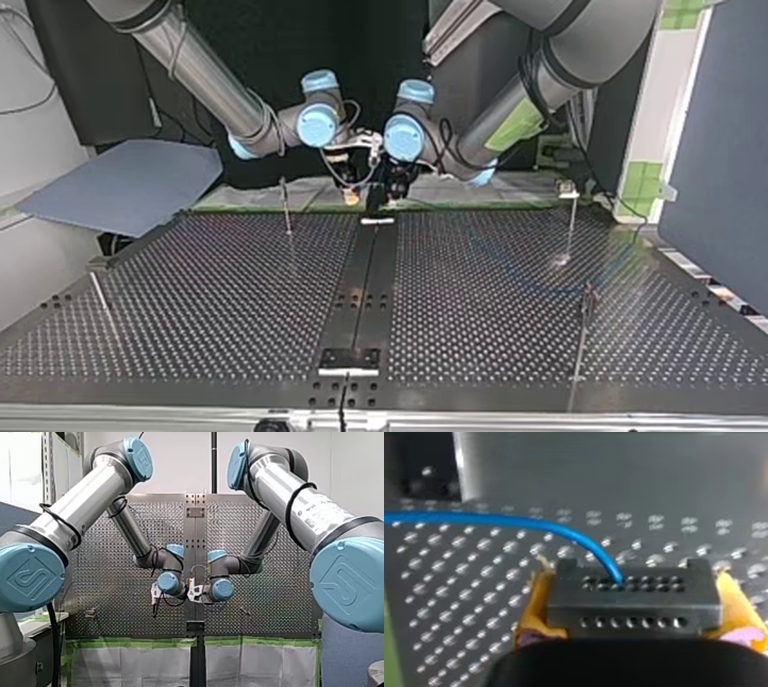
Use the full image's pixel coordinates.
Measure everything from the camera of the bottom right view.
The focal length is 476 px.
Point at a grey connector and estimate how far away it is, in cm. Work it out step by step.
Pixel: (632, 592)
Opposite edges: (548, 598), (719, 598)
Span in the image = 719 - 548 = 171 px
True span: about 4.1 cm
Distance = focal length * true span / span in the image = 476 * 4.1 / 171 = 11.4 cm
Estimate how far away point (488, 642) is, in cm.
35.0
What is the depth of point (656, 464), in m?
0.274
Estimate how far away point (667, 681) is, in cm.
7.6
